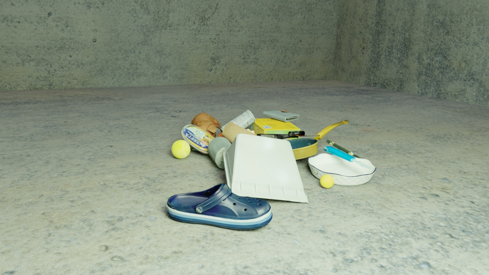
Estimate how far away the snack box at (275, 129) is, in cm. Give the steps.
Edges: (251, 125), (297, 132)
True size parallel to the image plane ≈ 19.9 cm
Size in pixels = √((297 - 251)² + (132 - 125)²) = 47 px
Focal length ≈ 350 px
Depth = focal length · true size / size in pixels = 350 · 19.9 / 47 = 148.2 cm
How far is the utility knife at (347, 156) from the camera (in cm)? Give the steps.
Edges: (324, 147), (371, 167)
True size parallel to the image plane ≈ 16.2 cm
Size in pixels = √((371 - 324)² + (167 - 147)²) = 51 px
Depth = focal length · true size / size in pixels = 350 · 16.2 / 51 = 111.2 cm
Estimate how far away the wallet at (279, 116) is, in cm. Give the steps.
Edges: (264, 111), (296, 119)
True size parallel to the image plane ≈ 14.8 cm
Size in pixels = √((296 - 264)² + (119 - 111)²) = 33 px
Depth = focal length · true size / size in pixels = 350 · 14.8 / 33 = 157.0 cm
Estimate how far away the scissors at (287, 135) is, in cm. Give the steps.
Edges: (257, 134), (316, 135)
True size parallel to the image plane ≈ 18.4 cm
Size in pixels = √((316 - 257)² + (135 - 134)²) = 59 px
Depth = focal length · true size / size in pixels = 350 · 18.4 / 59 = 109.2 cm
